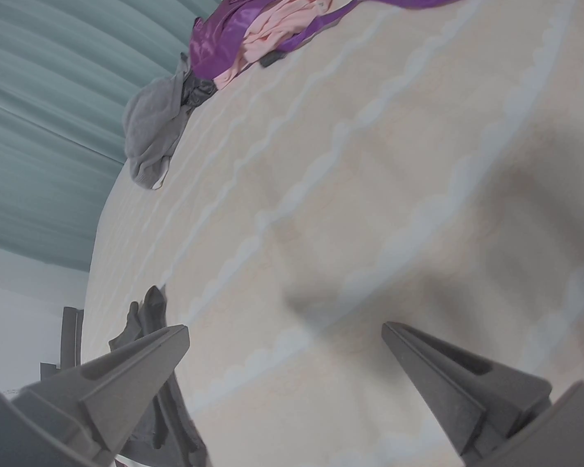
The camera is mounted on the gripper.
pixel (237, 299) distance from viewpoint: 15.6 centimetres
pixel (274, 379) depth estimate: 11.8 centimetres
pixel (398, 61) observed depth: 12.3 centimetres
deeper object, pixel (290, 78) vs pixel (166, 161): pixel (166, 161)
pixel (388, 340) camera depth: 8.7 centimetres
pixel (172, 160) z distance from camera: 35.8 centimetres
